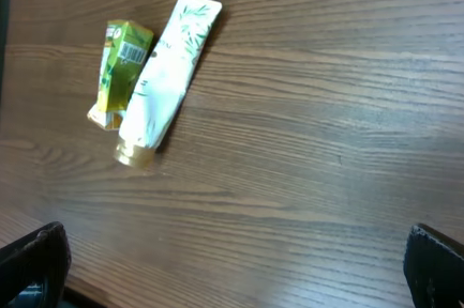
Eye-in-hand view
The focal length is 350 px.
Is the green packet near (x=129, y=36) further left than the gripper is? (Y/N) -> Y
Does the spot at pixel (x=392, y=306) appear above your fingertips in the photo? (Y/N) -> N
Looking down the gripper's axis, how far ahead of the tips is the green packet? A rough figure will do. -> 342 mm
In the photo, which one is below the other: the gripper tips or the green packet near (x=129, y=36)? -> the gripper tips
